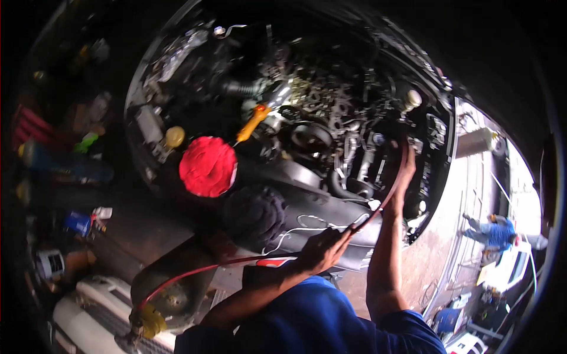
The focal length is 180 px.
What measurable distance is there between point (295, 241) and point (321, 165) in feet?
1.118

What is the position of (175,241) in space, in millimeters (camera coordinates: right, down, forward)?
(-871, 518, 1327)

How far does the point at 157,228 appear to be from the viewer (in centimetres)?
131.9

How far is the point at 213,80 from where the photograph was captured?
52.9cm

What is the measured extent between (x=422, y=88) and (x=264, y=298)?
104.3cm

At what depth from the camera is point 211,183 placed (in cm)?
54.9

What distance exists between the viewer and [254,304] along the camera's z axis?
0.323 meters

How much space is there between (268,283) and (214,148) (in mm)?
408

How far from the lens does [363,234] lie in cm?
60.8

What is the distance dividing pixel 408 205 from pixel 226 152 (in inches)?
31.15

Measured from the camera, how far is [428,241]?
1.828m

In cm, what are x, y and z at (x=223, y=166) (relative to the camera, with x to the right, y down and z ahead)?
(-16.5, -4.3, 53.9)

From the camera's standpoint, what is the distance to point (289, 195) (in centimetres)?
57.9

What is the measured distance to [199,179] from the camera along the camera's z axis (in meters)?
0.546

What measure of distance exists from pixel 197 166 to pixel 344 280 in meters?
1.795

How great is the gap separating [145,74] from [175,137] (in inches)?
13.75

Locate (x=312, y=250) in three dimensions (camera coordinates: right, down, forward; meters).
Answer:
(0.078, 0.156, 0.385)

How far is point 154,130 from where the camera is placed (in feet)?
1.795
